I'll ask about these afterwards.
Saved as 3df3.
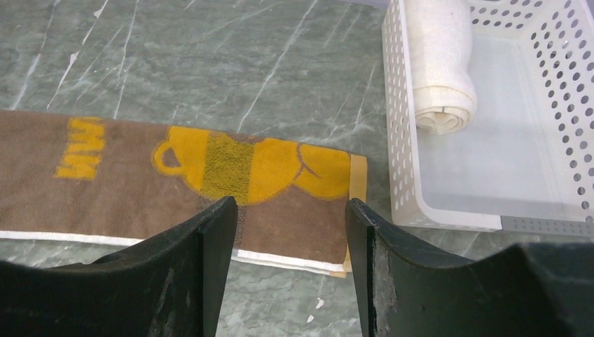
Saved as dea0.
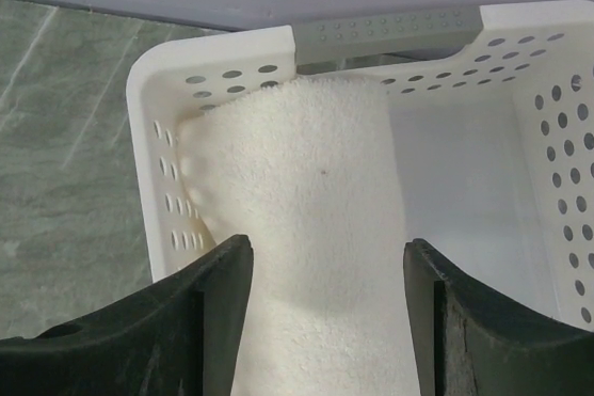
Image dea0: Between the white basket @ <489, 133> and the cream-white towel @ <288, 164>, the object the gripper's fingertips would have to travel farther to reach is the white basket.
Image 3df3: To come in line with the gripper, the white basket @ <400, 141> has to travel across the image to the left.
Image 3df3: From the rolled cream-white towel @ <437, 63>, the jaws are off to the left as seen in the photo.
